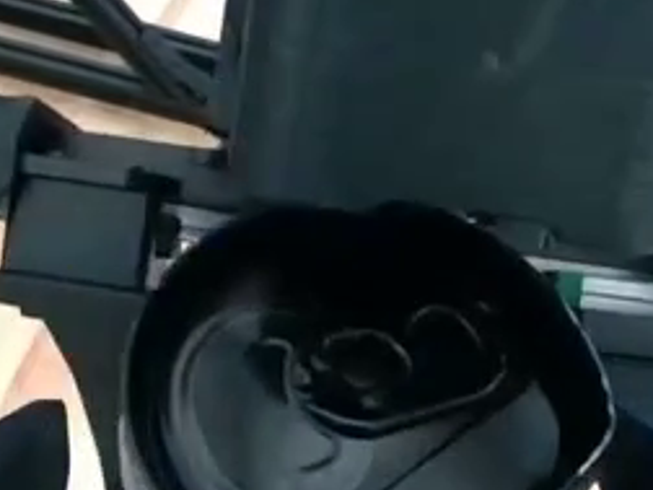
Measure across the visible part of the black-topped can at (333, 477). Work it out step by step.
Real size: about 5.6 cm
Opposite edges: (125, 477), (592, 477)
Apparent size = 592 - 125 = 467 px
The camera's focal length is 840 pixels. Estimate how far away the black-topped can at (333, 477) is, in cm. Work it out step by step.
Distance = focal length * real size / apparent size = 840 * 5.6 / 467 = 10.1 cm
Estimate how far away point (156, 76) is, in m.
0.582
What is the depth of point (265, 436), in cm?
10.4
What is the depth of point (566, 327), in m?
0.100
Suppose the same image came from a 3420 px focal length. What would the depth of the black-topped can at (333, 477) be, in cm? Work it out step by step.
Distance = focal length * real size / apparent size = 3420 * 5.6 / 467 = 41.0 cm
